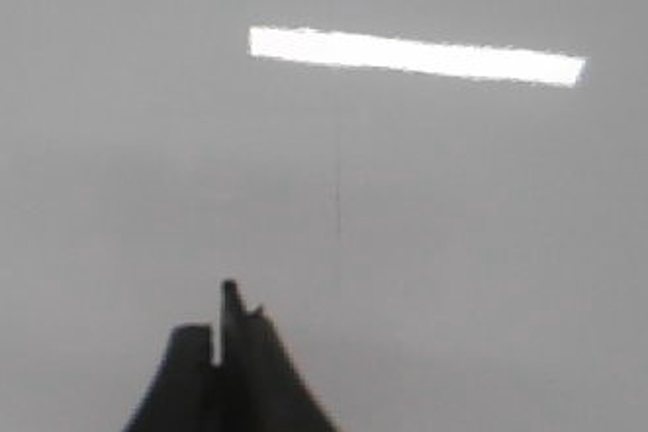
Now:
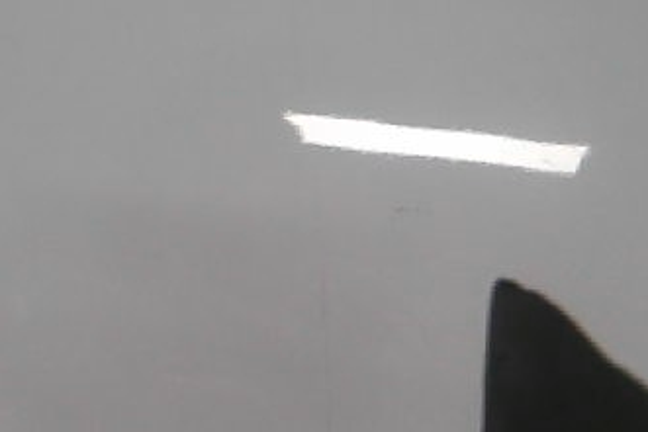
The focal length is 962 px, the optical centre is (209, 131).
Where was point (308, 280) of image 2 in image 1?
[310, 9]
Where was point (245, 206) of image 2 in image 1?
out of view
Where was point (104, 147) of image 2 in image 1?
out of view
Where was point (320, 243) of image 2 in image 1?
out of view
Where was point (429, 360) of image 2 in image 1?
[450, 94]
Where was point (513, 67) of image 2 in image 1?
out of view
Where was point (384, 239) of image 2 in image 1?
out of view
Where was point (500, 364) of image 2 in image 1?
on the gripper
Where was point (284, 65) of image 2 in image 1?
out of view
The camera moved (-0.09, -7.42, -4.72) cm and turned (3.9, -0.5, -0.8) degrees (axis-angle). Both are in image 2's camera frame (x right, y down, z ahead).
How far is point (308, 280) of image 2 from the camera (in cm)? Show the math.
Same point in image 1: (310, 9)
Lens distortion: small
Without the rotation = (310, 9) rotated by (-3.9, 0.5, 0.8) degrees = (319, 76)
Parallax in y = 76 - 280 = -204 px
Pixels from centre = 76 - 131 = -55 px
Depth = (focal length * move down - pixels from centre * move ahead) / parallax = (962 * (-7.42) - (-55) * (-4.72)) / (-204) = (-7138.04 - 259.6) / (-204) = -7397.64 / (-204) = 36.3 cm
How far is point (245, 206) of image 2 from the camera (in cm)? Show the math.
Same point in image 1: out of view, so can't triangulate
Depth by eye ~ 36.8 cm
